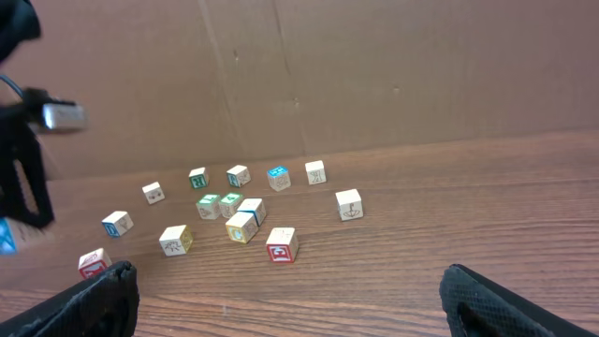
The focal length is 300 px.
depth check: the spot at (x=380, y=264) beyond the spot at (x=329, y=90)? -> no
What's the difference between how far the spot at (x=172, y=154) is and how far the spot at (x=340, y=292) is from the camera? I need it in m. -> 0.443 metres
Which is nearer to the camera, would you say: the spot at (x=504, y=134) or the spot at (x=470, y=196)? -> the spot at (x=470, y=196)
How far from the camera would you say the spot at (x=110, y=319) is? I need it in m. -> 0.082 metres
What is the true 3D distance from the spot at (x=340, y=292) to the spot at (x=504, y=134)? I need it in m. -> 0.453 metres
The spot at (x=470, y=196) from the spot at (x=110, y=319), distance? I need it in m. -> 0.439 metres
